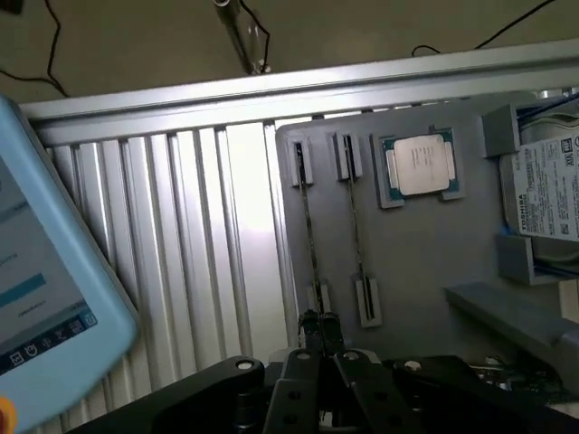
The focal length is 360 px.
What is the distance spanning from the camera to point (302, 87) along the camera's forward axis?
280 millimetres

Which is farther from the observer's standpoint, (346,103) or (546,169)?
(346,103)

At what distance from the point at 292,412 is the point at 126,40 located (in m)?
1.283

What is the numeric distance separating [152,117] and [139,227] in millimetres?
89

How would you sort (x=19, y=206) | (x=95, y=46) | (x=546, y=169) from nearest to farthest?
(x=546, y=169) < (x=19, y=206) < (x=95, y=46)

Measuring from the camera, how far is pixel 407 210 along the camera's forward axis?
0.277 meters

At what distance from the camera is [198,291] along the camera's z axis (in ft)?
0.954

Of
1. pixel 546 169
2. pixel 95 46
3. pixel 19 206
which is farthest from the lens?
pixel 95 46

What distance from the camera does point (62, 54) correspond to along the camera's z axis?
3.588 feet

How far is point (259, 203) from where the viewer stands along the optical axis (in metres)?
0.287

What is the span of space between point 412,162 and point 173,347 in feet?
0.786

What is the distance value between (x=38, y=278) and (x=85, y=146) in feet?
0.355

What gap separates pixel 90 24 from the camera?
3.569 feet

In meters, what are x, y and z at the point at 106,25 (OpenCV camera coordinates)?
(-0.564, -0.604, 1.088)

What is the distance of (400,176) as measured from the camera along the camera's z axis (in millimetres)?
263

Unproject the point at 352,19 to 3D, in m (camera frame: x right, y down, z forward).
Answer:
(0.195, -0.619, 1.084)

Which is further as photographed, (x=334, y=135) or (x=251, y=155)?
(x=251, y=155)

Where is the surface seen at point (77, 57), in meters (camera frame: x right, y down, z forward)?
(-0.657, -0.509, 1.094)

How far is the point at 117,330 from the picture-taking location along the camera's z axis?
25.3 cm

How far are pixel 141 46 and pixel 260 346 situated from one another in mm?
1114

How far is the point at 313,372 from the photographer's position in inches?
3.74

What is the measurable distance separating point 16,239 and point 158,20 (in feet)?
3.506

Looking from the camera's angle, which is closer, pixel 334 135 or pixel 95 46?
pixel 334 135
